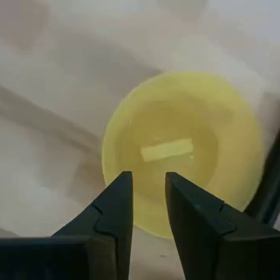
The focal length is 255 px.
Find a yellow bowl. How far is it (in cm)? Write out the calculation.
Location: (237, 144)
Edges: (105, 179), (256, 121)
Span in the image = sqrt((256 - 105)^2 + (179 - 121)^2) = 162 px
Actual span: about 13.9 cm
Distance from the camera = focal length * actual span / span in the image = 255 * 13.9 / 162 = 21.9 cm
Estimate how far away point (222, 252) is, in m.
0.060
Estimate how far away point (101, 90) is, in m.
0.216
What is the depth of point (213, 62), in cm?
23.2
